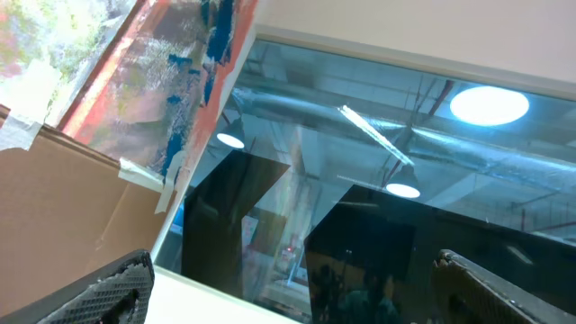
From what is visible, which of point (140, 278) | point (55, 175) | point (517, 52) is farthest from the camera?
point (517, 52)

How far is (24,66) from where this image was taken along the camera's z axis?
0.442 m

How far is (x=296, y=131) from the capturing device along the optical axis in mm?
1000

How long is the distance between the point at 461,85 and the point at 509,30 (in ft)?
0.720

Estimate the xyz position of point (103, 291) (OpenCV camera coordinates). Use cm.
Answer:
(-4.6, 3.2, 7.2)

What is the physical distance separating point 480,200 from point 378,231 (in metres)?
0.324

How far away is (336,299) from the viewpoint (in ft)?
2.659

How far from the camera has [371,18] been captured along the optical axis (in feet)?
3.449

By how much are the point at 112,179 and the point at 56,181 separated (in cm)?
12.8

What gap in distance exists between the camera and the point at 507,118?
95.7 centimetres

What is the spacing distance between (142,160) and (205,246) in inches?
13.03

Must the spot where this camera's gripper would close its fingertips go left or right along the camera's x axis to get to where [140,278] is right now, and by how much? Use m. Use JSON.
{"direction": "left", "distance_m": 0.045}

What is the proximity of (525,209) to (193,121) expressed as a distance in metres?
1.029

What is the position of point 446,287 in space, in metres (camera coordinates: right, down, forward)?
(0.047, 0.038, 0.087)

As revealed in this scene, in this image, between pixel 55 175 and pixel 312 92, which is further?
pixel 312 92

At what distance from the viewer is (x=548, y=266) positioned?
2.609 feet

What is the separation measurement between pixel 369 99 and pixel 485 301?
1.014 m

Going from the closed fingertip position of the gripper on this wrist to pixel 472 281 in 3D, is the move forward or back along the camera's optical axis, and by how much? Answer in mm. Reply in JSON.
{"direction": "back", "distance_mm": 20}

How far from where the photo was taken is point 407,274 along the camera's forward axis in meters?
0.815

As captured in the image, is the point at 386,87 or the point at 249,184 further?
the point at 386,87

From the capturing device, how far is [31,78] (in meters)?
0.453

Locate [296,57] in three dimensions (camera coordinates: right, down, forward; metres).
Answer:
(0.025, -0.401, 1.112)

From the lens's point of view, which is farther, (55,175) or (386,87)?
(386,87)

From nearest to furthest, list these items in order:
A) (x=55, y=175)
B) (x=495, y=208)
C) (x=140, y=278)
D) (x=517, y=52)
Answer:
(x=140, y=278) < (x=55, y=175) < (x=495, y=208) < (x=517, y=52)

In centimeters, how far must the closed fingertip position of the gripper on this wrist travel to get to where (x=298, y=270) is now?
80.3

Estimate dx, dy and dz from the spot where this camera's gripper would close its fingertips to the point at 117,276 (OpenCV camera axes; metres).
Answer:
(-0.045, -0.003, -0.018)

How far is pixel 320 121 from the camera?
100.7cm
